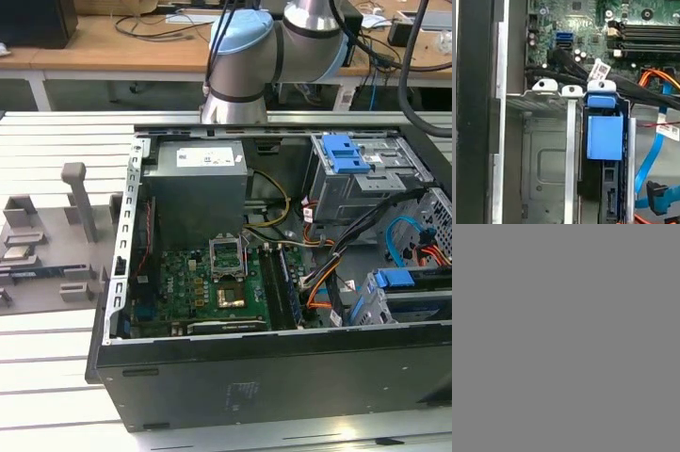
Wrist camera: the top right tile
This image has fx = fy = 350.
[request] i need the depth for the disk located at column 605, row 194
[centimeters] A rough figure will do. Leave out the unit.
[reply] 21
[request] what is distance of the point at column 601, row 192 to the camera
[centimeters] A rough figure will do. Leave out the unit.
[reply] 22
[request] Is the gap between the camera and the point at column 467, row 94 smaller than 30cm? Return a boolean.
[reply] true
